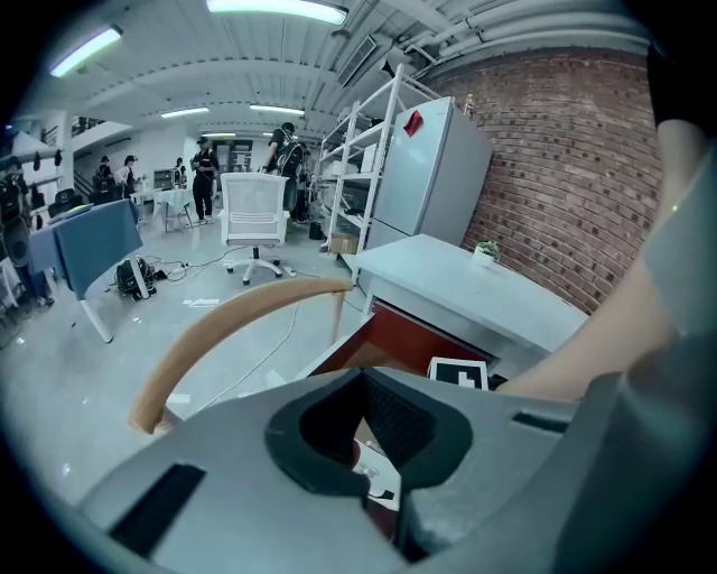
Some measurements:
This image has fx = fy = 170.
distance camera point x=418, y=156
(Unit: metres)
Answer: It's 0.845 m away.
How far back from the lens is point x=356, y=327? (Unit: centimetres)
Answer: Estimated at 35.3 cm.
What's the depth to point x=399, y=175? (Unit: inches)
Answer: Estimated at 40.1 in.
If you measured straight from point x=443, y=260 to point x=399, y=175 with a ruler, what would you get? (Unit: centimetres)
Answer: Estimated: 90.8 cm.
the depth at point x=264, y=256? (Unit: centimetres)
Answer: It's about 182.7 cm away.
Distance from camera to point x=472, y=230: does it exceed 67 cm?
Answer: Yes
